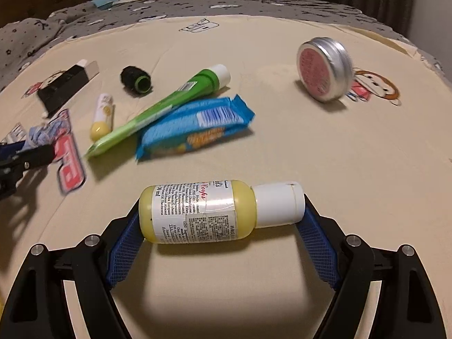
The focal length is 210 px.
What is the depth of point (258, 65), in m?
0.268
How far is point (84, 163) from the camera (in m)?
0.163
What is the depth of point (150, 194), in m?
0.097
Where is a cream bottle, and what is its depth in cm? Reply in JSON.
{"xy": [208, 211], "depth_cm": 9.1}
